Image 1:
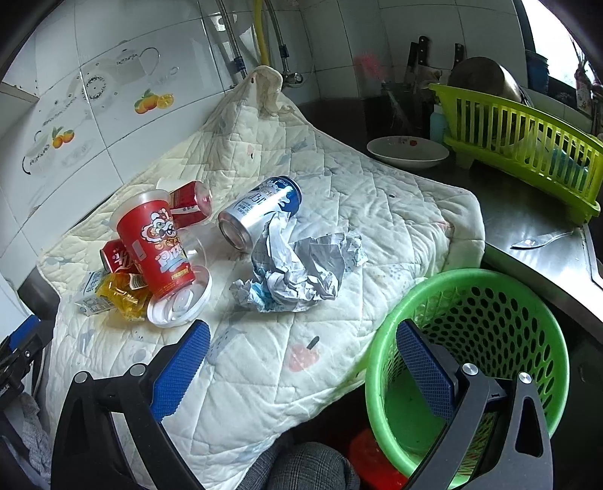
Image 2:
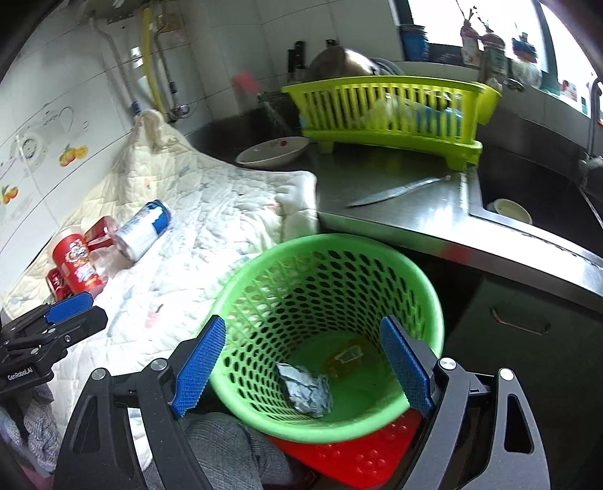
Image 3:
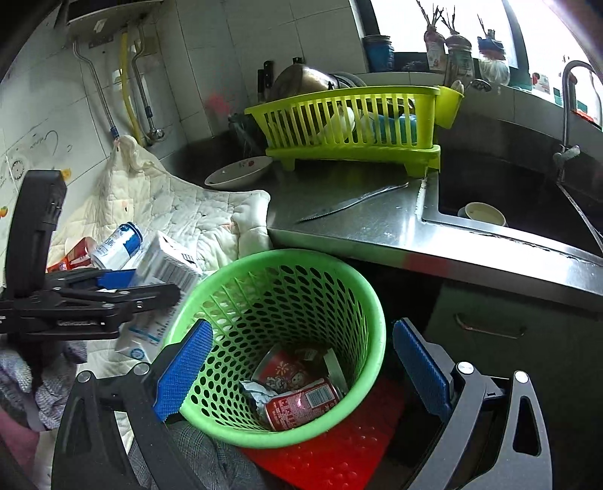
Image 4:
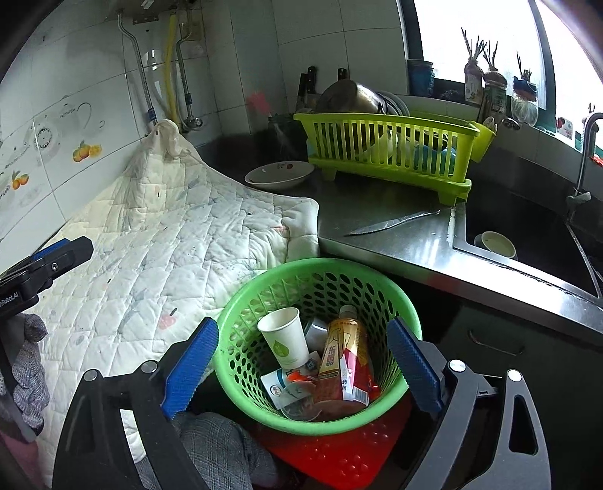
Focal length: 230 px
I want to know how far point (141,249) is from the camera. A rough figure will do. 41 cm from the camera.
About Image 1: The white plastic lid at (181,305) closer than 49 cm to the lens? Yes.
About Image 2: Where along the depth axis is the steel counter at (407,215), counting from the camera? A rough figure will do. It's 29 cm away.
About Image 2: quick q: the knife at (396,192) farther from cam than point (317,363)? No.
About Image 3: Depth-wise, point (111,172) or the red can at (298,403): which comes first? The red can at (298,403) is closest.
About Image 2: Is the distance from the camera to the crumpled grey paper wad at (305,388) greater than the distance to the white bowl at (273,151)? No.
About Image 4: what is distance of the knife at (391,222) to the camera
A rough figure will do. Estimated at 39 cm.
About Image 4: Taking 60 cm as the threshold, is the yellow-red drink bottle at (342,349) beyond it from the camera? No.
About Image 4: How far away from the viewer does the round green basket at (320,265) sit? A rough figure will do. The camera is 38 cm from the round green basket at (320,265).
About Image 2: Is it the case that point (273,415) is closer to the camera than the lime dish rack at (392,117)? Yes.
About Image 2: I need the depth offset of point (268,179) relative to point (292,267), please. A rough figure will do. Approximately 7 cm.
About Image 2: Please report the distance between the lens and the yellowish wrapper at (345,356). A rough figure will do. Maybe 42 cm.
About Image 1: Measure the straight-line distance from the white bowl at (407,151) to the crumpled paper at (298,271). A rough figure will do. Somewhere around 45 cm.
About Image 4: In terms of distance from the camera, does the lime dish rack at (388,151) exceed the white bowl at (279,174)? No.
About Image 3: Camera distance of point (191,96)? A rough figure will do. 59 cm from the camera.
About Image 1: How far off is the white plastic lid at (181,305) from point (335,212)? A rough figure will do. My estimate is 24 cm.
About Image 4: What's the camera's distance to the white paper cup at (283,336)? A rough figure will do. The white paper cup at (283,336) sits about 32 cm away.
